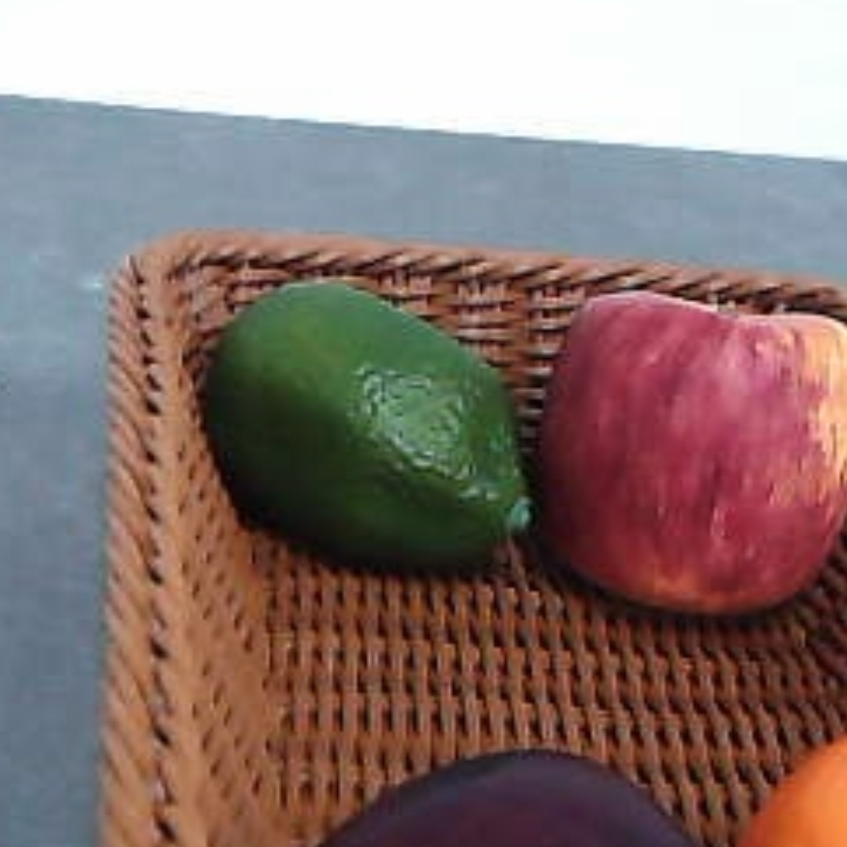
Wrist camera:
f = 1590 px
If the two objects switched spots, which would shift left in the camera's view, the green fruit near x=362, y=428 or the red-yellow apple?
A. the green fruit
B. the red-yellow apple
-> B
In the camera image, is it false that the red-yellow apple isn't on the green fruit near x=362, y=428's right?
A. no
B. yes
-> B
